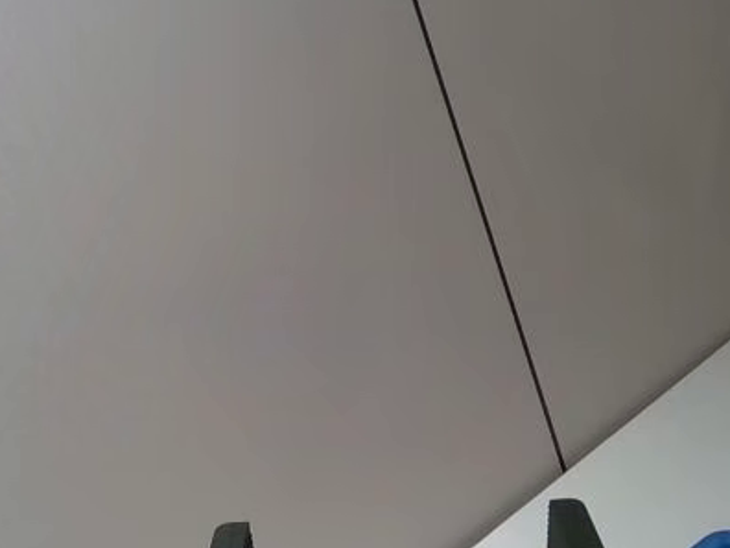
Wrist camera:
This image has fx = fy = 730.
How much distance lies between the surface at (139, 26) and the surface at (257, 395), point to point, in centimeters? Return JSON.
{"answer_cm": 21.6}
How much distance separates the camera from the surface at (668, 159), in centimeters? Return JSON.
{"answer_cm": 61.2}
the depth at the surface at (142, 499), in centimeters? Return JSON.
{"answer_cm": 39.8}
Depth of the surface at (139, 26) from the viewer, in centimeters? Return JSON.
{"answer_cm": 39.1}
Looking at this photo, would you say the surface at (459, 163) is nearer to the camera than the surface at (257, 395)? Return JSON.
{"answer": false}
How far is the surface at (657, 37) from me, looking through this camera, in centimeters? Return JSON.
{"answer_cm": 59.5}
